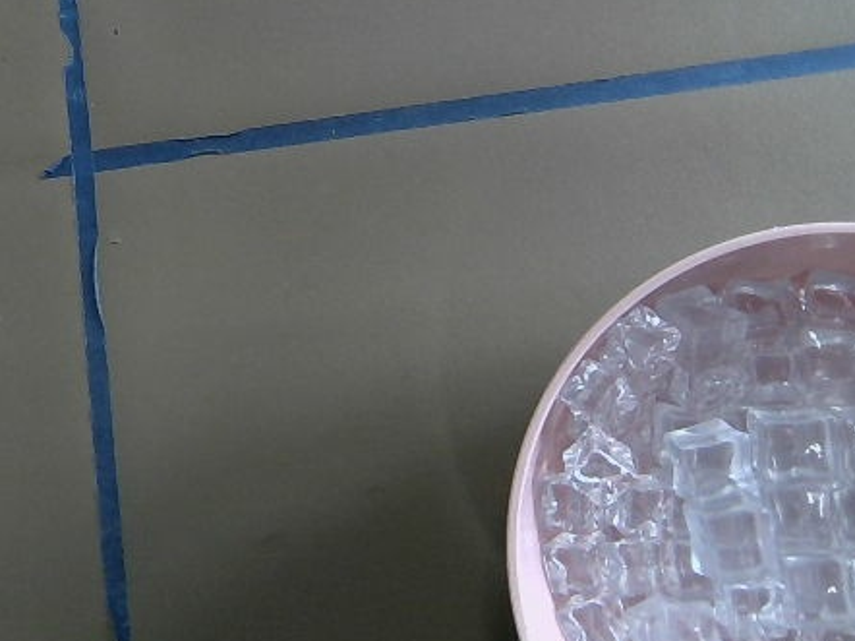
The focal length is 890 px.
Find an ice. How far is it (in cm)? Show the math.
Position in the image: (676, 636)
Endpoints: (631, 633), (718, 633)
Apparent size = 718 − 631 = 87 px
True size ≈ 2.9 cm
Depth = focal length × true size ÷ apparent size = 890 × 2.9 ÷ 87 = 29.7 cm
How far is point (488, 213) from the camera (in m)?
0.383
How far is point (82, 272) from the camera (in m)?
0.404
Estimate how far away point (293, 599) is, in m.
0.380
